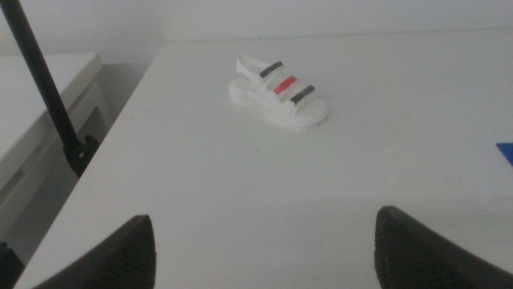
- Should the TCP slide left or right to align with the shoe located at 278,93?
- right
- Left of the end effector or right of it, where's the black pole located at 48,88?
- left
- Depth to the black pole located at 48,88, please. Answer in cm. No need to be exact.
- about 42 cm
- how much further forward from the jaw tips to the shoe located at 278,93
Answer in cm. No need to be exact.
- about 28 cm
